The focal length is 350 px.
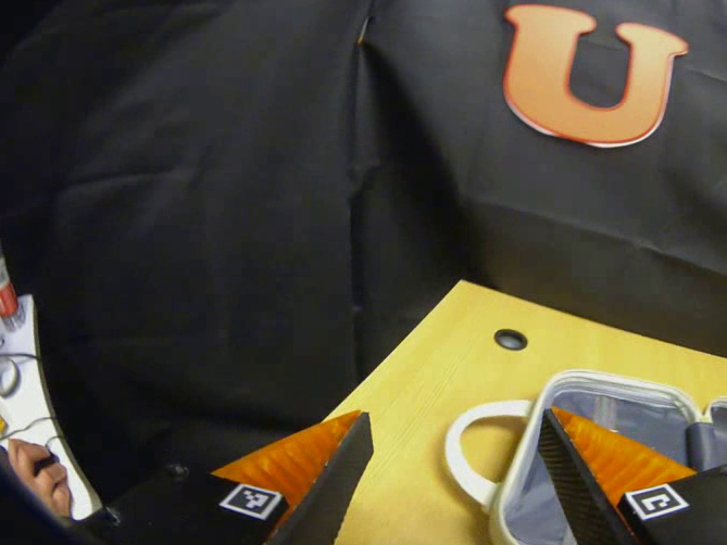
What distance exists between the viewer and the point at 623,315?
451 millimetres

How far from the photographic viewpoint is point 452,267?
615 mm

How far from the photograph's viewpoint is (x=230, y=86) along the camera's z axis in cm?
44.4

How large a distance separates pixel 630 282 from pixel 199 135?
739 millimetres

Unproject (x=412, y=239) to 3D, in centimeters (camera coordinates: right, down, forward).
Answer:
(9.0, -7.0, 63.6)

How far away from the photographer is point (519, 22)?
1.278 feet

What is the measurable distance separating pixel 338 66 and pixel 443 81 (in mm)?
188

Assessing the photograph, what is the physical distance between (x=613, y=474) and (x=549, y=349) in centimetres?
39.3

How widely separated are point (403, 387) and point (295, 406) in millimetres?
459

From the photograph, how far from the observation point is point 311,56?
0.471 metres

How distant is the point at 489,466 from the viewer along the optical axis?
247mm

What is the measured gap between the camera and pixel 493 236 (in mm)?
544

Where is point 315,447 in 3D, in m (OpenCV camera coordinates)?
(-0.023, 0.073, 0.114)

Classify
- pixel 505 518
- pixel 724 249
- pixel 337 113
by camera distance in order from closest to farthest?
pixel 505 518 < pixel 724 249 < pixel 337 113

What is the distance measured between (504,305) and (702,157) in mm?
431

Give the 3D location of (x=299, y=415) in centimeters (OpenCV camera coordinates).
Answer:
(-16.6, 36.1, 72.5)

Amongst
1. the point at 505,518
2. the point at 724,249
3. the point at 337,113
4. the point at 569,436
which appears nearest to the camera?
the point at 569,436

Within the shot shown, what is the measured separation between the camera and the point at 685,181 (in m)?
0.325

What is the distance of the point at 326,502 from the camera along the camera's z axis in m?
0.085

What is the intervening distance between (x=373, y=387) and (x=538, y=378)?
0.199 m

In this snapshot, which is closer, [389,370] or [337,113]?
[389,370]

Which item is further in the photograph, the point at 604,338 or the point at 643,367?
the point at 604,338
